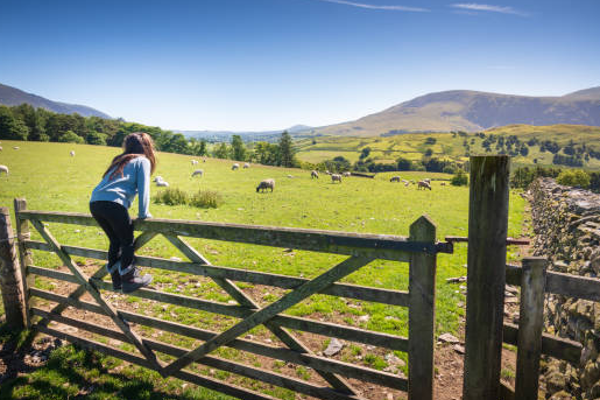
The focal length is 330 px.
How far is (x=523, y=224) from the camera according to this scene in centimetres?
2044

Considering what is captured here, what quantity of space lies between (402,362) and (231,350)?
326 centimetres

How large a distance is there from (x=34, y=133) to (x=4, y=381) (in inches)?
3587

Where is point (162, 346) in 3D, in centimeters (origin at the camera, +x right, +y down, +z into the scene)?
(-216, 232, 519)

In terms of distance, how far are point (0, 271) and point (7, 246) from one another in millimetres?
521

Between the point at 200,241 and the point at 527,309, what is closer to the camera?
the point at 527,309

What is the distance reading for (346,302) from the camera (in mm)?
8405

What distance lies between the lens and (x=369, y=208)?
2291 centimetres

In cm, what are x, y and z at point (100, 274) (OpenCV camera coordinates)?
(-325, 123, 545)

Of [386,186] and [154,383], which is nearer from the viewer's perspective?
[154,383]

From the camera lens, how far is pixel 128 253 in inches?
193

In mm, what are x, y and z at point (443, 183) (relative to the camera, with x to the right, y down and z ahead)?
(24353, -2705, 54328)

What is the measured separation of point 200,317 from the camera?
7423 mm

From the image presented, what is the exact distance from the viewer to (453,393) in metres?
5.22

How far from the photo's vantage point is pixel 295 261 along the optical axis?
11455 mm

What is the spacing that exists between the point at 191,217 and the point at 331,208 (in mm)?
9089

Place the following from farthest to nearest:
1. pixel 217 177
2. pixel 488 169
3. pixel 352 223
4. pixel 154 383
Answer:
1. pixel 217 177
2. pixel 352 223
3. pixel 154 383
4. pixel 488 169

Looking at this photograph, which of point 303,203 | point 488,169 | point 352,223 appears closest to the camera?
point 488,169

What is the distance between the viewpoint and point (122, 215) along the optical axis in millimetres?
4736

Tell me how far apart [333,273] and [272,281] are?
0.93 m

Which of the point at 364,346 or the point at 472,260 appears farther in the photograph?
the point at 364,346

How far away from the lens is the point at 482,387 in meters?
3.18

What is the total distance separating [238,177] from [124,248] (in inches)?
1479
